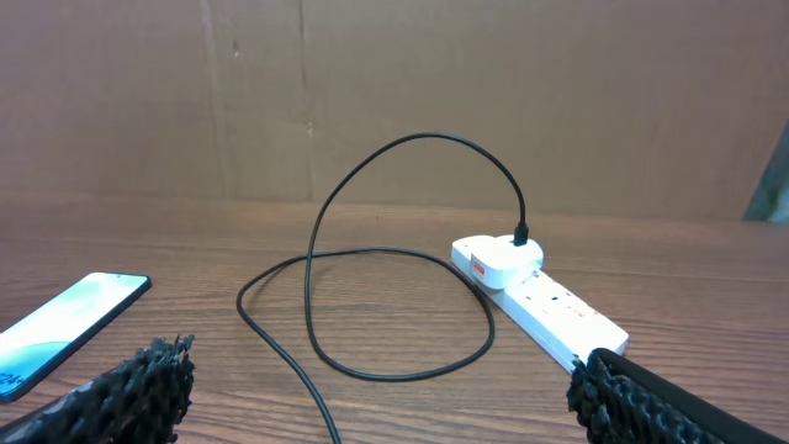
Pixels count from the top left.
Measured along the approach axis, the fingertips are short of the phone by 19.7 centimetres.
Centering the tool tip on the phone calls for a sideways translation of 30.7 centimetres left.
